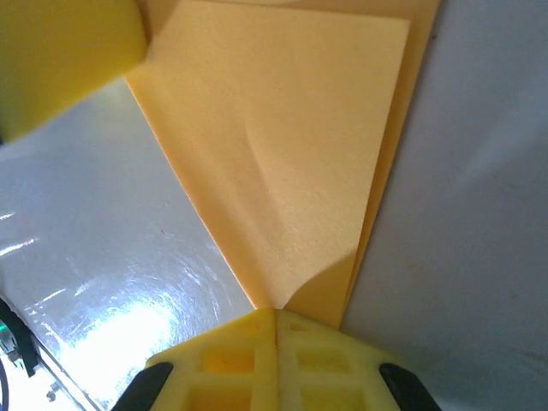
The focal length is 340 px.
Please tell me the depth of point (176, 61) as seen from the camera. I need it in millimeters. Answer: Roughly 80 mm.
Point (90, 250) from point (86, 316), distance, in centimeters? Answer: Roughly 6.0 cm.
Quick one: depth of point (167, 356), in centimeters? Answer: Roughly 6.6 cm.
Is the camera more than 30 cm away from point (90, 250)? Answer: No.
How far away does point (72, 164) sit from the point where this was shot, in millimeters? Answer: Roughly 133 mm.
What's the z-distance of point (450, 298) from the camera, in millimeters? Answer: Roughly 63 mm.
